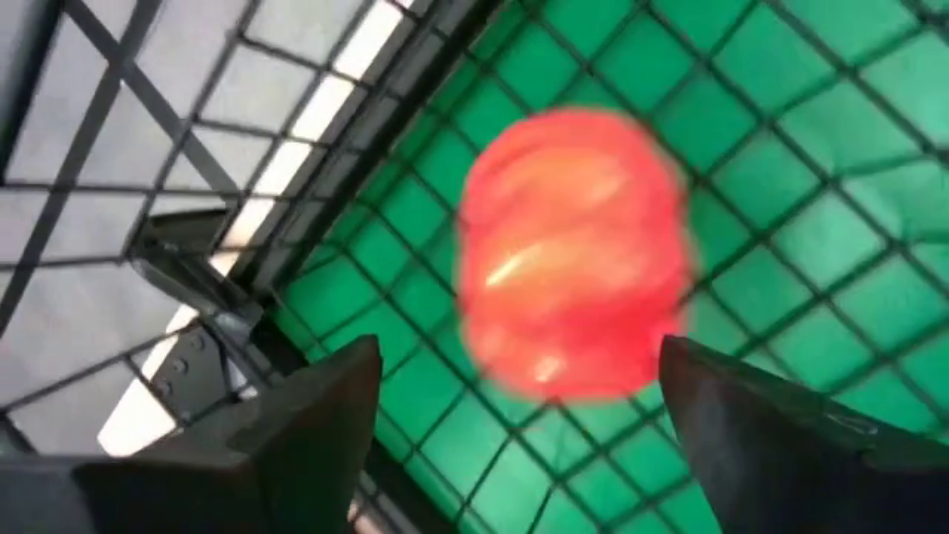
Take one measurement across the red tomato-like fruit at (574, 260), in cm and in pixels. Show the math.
Real size ≈ 8.4 cm
Opposite edges: (574, 109), (574, 399)
Size in pixels = 399 - 109 = 290 px
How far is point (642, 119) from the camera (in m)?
0.171
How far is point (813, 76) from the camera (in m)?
0.151
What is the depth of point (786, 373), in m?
0.172
